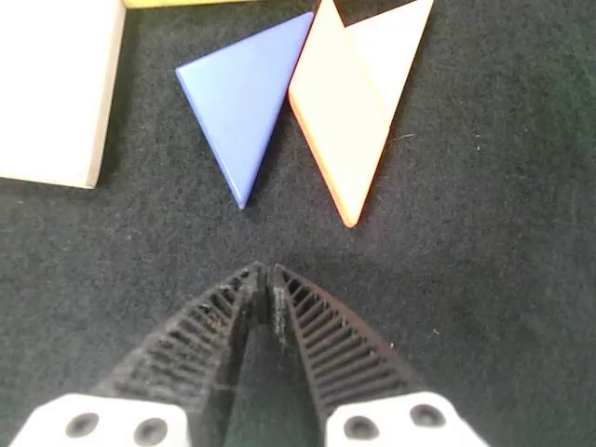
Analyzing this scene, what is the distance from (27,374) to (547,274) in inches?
6.56

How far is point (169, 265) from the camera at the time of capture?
0.436ft

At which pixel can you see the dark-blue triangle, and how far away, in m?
(243, 96), 0.129 m

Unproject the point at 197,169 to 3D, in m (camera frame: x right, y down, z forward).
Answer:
(-0.030, -0.015, 0.136)

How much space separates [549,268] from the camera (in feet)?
0.464

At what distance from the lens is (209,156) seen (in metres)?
0.136

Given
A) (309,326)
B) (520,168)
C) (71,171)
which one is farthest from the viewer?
(520,168)

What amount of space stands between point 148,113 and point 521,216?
0.129 meters

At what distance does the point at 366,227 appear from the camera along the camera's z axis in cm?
14.1

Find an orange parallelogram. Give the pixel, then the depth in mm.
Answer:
(340,115), 133 mm

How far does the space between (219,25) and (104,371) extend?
11.3 cm

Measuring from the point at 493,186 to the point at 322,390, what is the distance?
0.325 feet

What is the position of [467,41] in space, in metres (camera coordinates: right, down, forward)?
(0.061, -0.062, 0.149)

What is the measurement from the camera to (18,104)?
0.127 meters

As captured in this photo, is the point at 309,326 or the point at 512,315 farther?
the point at 512,315

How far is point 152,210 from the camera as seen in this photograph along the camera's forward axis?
0.133m

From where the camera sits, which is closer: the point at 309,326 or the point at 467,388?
the point at 309,326

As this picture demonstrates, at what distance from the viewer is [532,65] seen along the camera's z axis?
151 millimetres

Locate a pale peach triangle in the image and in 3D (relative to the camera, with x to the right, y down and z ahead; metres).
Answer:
[390,47], at (0.032, -0.055, 0.138)

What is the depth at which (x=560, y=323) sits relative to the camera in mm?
140
